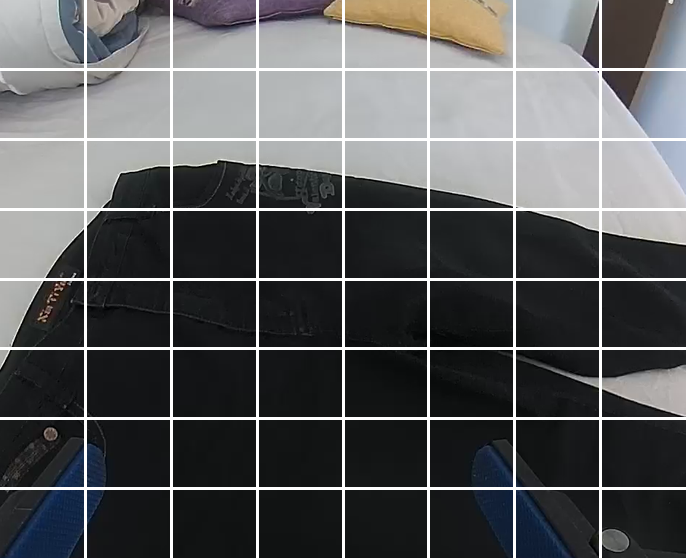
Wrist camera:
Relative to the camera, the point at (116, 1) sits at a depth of 68 centimeters.
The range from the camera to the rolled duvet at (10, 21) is 55 centimeters.
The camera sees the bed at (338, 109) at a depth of 69 centimeters.
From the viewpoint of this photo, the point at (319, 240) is 42 centimeters away.
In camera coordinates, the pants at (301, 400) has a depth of 31 centimeters.
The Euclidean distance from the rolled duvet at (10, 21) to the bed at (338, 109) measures 62 centimeters.
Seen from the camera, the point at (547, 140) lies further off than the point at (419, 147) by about 10 centimeters.
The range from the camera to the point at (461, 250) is 44 centimeters.
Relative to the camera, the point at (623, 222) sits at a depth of 59 centimeters.
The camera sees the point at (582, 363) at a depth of 37 centimeters.
